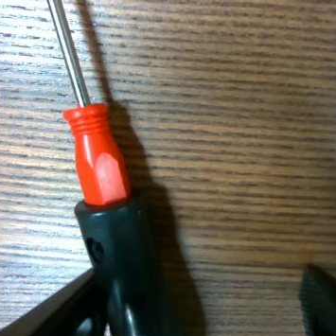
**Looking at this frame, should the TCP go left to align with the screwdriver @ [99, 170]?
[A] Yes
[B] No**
A

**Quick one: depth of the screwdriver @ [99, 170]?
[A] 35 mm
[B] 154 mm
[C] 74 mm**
C

